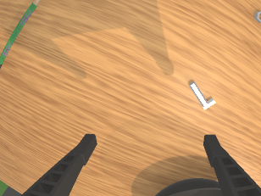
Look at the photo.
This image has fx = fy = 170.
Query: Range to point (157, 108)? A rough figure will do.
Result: 206 millimeters
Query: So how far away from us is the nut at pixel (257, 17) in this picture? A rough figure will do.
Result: 141 millimeters
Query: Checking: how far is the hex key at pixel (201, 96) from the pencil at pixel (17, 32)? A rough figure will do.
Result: 251 millimeters
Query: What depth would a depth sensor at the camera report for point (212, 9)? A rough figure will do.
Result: 156 millimeters
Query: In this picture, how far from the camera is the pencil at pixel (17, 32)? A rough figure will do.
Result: 188 millimeters
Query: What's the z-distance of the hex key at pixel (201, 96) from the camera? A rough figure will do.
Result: 185 millimeters
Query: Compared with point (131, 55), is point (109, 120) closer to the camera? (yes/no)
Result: No
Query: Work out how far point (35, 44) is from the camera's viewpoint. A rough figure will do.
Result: 198 millimeters
